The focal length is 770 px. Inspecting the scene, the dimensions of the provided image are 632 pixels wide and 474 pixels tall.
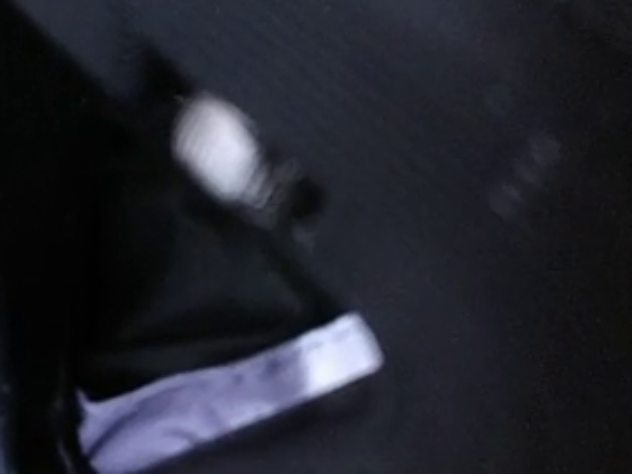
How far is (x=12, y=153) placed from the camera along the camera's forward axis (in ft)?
0.163

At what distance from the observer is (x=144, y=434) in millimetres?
55

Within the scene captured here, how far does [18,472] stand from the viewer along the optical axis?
0.182 ft

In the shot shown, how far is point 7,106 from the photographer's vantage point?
4.8 cm
